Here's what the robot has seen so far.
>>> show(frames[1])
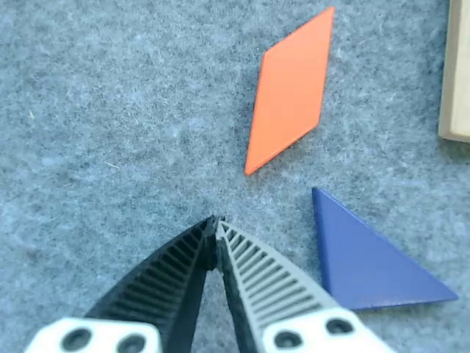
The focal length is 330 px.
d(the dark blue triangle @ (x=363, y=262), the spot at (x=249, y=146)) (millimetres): 59
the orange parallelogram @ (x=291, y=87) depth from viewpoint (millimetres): 126
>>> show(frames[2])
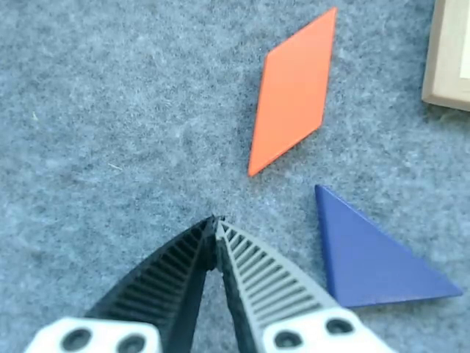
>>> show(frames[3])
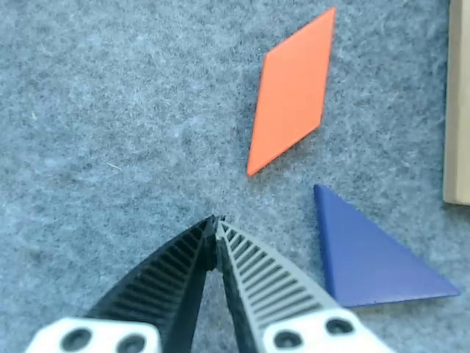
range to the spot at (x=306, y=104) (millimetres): 125
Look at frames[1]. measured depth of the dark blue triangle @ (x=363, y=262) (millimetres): 120
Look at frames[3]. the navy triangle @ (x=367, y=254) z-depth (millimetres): 121
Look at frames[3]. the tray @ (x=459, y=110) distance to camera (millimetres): 124
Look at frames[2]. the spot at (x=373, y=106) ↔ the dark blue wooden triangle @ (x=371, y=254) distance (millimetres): 58
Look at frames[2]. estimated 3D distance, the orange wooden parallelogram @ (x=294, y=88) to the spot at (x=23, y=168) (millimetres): 112
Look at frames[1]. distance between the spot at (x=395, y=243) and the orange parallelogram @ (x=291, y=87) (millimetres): 72
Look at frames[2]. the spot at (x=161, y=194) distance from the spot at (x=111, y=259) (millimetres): 32
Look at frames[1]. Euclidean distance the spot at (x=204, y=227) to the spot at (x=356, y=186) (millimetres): 62
